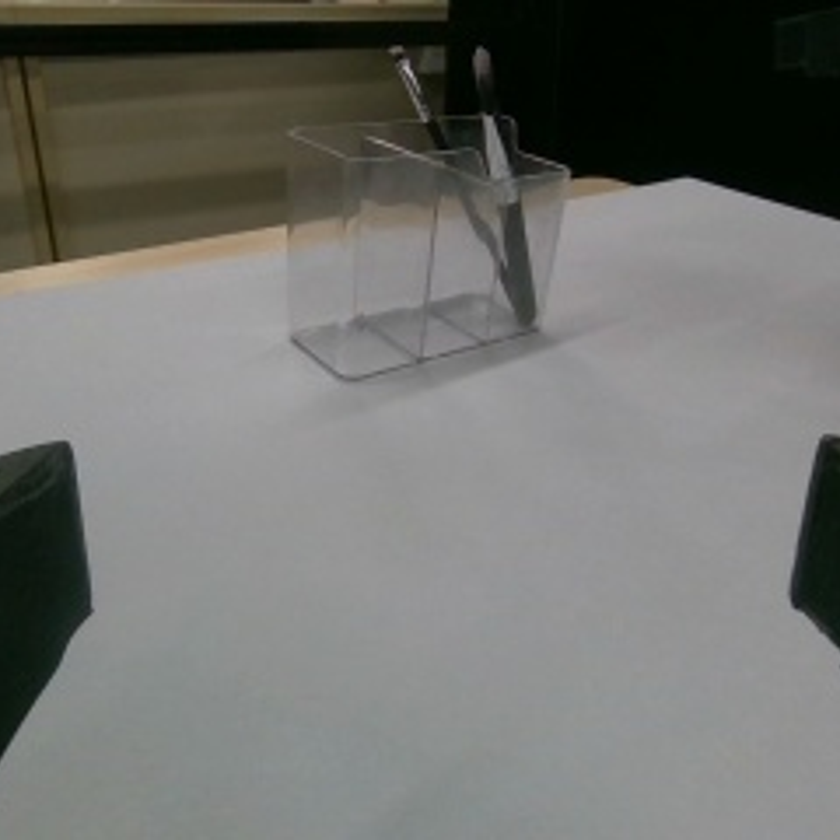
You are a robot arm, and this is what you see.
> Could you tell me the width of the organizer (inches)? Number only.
5.2
